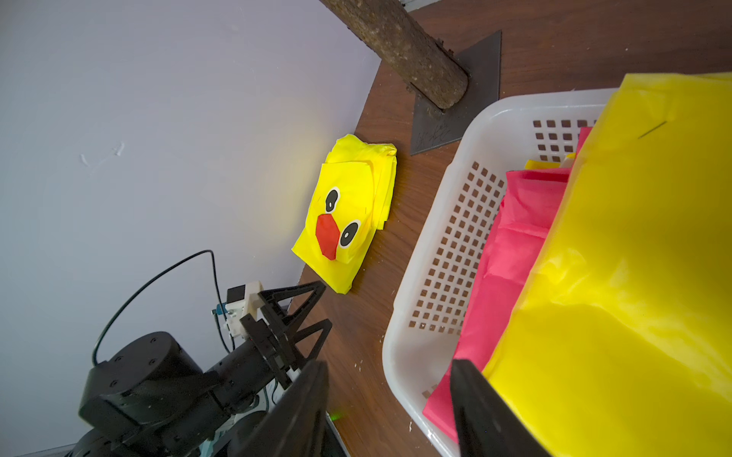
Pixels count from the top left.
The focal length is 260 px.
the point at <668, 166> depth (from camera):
13.4 centimetres
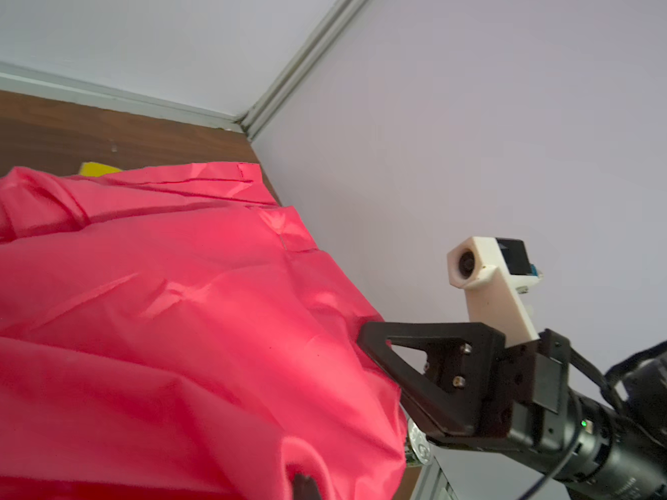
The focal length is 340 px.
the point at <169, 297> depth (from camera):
14.2 centimetres
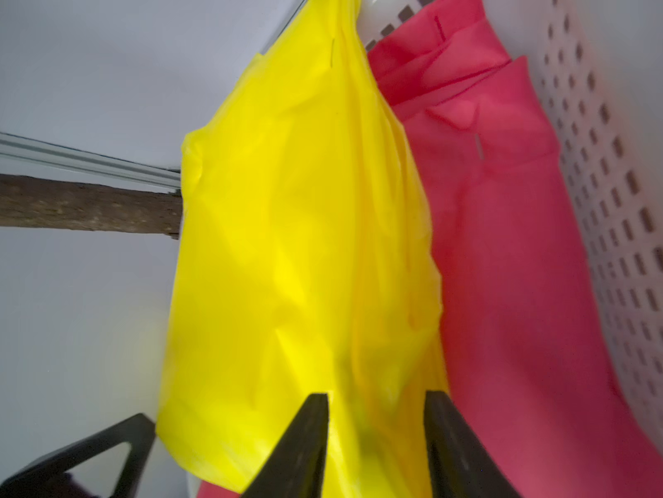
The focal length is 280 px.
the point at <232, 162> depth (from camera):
17.5 centimetres
